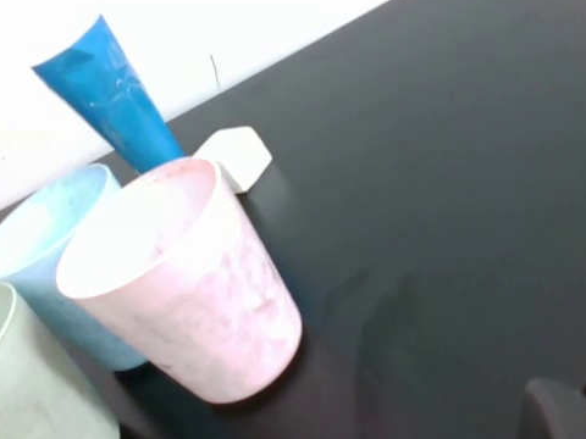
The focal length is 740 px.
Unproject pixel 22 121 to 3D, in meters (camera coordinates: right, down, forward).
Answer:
(-0.191, -0.070, 0.520)

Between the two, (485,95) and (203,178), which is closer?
(203,178)

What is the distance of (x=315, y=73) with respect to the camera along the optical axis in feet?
1.411

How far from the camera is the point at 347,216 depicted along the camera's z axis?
0.313 meters

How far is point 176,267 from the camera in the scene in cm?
22.2

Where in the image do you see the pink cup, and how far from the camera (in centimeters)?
(189, 285), 22.8 centimeters

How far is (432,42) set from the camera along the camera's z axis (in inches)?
15.11

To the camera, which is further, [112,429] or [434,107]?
[434,107]

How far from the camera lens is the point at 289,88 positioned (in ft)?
1.425

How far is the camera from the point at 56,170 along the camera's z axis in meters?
0.547

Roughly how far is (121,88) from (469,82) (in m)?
0.163

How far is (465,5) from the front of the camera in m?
0.395

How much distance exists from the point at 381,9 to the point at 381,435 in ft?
0.976

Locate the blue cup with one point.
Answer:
(50, 249)

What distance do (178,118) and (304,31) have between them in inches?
3.98

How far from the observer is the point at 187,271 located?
0.225 meters

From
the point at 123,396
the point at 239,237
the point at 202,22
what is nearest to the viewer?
the point at 239,237

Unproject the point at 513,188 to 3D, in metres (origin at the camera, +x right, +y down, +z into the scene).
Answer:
(0.081, -0.011, 0.274)

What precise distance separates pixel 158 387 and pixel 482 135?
6.58 inches
